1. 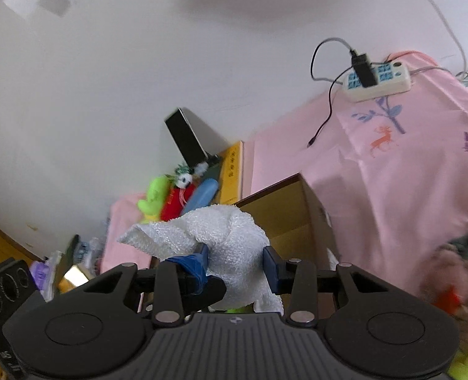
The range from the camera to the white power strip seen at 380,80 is 15 inches.
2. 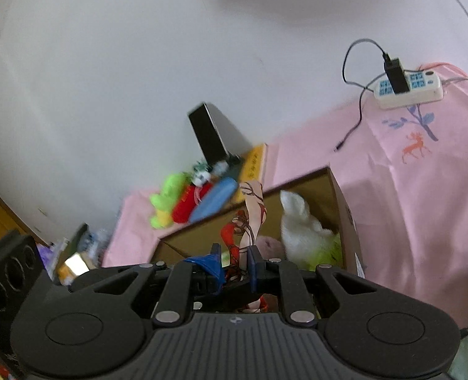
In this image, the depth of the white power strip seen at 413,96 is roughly 13 inches.
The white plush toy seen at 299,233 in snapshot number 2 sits 10 inches from the camera.
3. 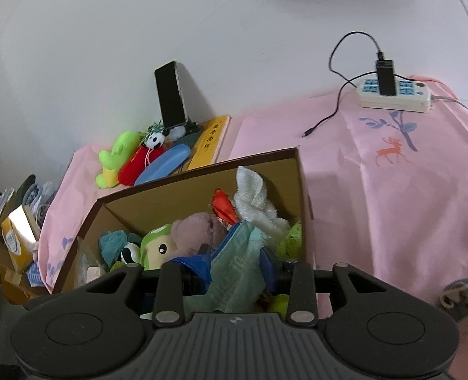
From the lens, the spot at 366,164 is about 12 inches away.
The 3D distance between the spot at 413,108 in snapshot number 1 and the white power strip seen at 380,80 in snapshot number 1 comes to 4 inches.
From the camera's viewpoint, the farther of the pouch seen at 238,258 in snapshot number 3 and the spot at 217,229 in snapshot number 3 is the spot at 217,229 in snapshot number 3.
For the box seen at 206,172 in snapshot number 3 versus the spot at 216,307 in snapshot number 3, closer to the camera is the spot at 216,307 in snapshot number 3.
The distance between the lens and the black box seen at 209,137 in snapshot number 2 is 23 inches.
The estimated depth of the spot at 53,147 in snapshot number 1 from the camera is 28 inches.
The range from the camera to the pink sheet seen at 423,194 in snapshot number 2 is 9 inches.
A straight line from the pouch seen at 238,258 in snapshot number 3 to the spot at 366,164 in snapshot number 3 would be 10 inches long.
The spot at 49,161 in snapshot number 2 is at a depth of 34 inches.
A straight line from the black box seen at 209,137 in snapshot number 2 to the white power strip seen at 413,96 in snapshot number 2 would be 20 inches long.
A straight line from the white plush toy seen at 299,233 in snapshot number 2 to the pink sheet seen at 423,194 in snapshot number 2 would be 7 inches long.
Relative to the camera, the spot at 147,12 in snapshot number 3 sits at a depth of 16 inches.
